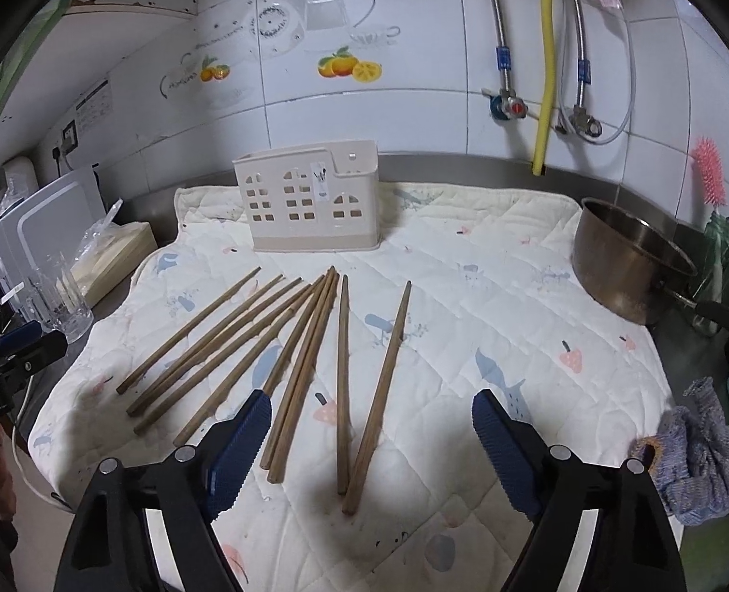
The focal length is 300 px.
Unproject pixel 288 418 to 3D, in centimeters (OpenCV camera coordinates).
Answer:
(-5.3, 8.5, 19.1)

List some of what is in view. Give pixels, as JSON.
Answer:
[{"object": "steel pot", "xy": [626, 261]}, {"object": "grey rag", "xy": [698, 454]}, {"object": "pink brush", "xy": [708, 169]}]

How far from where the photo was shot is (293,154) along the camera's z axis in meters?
0.327

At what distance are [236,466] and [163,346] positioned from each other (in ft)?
0.838

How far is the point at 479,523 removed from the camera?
12.4cm

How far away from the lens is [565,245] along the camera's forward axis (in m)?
0.390

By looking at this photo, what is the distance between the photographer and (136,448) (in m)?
0.167

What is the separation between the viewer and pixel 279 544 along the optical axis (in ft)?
0.394

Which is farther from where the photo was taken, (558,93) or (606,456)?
(558,93)

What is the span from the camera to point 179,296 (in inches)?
13.54

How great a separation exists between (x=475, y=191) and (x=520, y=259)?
0.140 meters

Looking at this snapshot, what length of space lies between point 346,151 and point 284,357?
0.938ft

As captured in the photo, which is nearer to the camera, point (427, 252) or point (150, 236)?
point (427, 252)

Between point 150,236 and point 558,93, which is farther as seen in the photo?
point 150,236

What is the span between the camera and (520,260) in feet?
1.169

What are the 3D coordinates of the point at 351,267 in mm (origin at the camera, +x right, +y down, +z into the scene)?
(-16, -34, 363)

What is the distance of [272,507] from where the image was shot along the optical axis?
0.463ft

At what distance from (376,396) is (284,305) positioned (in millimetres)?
147
